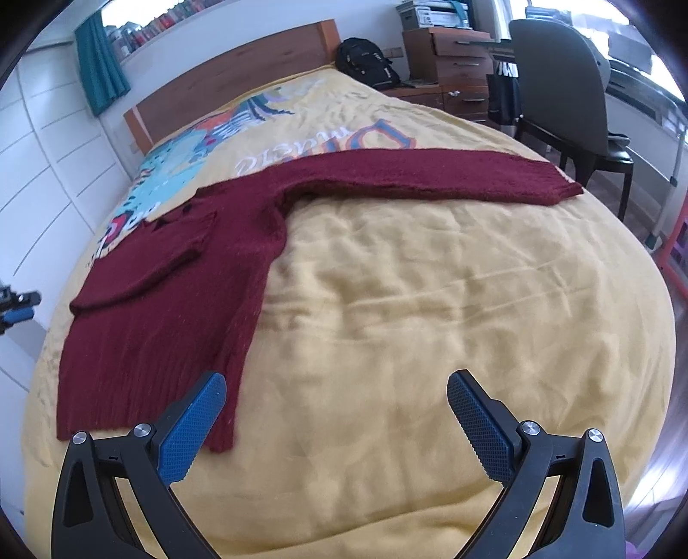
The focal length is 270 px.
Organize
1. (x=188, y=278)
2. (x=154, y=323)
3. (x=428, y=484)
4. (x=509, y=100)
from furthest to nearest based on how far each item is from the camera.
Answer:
(x=509, y=100)
(x=188, y=278)
(x=154, y=323)
(x=428, y=484)

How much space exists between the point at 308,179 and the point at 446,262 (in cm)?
19.3

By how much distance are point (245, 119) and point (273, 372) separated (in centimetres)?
126.5

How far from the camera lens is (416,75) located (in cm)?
133.2

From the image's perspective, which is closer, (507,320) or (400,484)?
(400,484)

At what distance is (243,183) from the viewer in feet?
1.351

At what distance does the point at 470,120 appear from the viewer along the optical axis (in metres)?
1.334

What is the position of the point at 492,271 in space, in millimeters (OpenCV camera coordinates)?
(134, -20, 203)

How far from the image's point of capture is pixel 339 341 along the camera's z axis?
0.668 ft

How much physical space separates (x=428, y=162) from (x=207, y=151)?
0.908 metres

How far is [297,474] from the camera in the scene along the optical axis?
0.482 ft

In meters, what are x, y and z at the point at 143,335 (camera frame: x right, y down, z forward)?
(-0.230, 0.049, 0.248)

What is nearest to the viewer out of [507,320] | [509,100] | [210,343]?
[507,320]

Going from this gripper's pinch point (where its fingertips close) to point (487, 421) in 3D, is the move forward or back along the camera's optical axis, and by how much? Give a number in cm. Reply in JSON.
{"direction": "back", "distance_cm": 5.9}

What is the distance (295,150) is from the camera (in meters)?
0.490

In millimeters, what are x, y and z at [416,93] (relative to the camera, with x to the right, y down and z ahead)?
(464, -1200, 1211)

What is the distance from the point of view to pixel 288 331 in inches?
8.56

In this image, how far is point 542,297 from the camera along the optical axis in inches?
6.78

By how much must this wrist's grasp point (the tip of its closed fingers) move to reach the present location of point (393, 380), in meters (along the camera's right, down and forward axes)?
(0.036, 0.023, 0.044)

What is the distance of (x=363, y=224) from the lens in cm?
27.2

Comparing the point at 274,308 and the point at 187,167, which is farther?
the point at 187,167

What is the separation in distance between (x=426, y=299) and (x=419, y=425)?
0.099 metres

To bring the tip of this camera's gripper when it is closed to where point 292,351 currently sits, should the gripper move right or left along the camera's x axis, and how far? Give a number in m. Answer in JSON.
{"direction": "left", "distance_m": 0.038}

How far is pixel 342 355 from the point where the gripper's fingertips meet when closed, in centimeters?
6.7

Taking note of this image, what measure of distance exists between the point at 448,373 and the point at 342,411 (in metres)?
0.077

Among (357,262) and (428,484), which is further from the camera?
(357,262)

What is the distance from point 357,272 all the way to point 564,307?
18.9 centimetres
